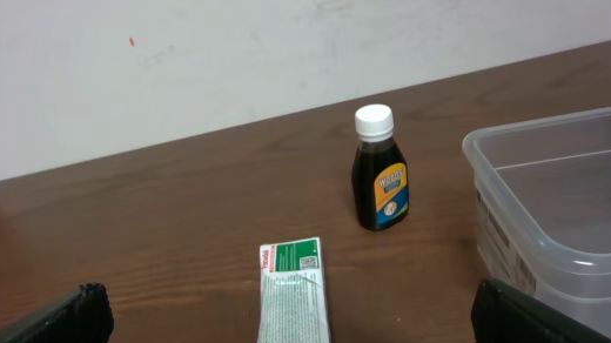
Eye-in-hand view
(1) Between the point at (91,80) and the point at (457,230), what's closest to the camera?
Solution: point at (457,230)
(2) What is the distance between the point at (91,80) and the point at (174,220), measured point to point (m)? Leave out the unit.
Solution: 0.293
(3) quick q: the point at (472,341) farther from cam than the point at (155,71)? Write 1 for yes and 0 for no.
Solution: 0
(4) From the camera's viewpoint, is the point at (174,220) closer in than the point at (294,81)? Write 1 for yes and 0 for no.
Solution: 1
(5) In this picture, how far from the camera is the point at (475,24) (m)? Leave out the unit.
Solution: 0.575
